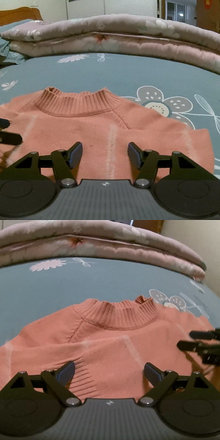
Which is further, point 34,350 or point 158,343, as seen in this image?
point 158,343

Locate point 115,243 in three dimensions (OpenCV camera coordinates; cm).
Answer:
(2.5, -40.2, 49.2)

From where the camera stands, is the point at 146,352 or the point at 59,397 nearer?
the point at 59,397

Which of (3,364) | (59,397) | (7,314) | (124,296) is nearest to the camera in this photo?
(59,397)

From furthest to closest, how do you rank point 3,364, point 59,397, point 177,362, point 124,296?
1. point 124,296
2. point 177,362
3. point 3,364
4. point 59,397

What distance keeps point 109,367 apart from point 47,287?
25.7cm

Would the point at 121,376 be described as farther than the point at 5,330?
No

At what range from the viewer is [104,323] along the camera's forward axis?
0.648 feet

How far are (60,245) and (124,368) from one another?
1.782 feet

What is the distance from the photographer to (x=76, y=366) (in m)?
0.14

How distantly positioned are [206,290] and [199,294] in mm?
252

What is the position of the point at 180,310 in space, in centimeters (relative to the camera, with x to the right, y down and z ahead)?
(20.0, -5.7, 32.2)

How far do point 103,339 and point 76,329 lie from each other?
0.137 ft

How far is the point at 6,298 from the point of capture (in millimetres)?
230

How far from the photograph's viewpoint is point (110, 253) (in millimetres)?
508

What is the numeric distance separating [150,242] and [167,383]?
2.234 ft

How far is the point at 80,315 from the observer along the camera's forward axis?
194 mm

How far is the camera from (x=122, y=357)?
153mm

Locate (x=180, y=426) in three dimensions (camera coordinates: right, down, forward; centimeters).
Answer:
(3.2, 4.3, 3.8)

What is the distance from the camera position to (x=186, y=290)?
1.491 feet

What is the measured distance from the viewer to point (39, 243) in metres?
0.39

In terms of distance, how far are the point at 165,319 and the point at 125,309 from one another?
9.5 cm

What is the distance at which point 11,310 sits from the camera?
0.21 m
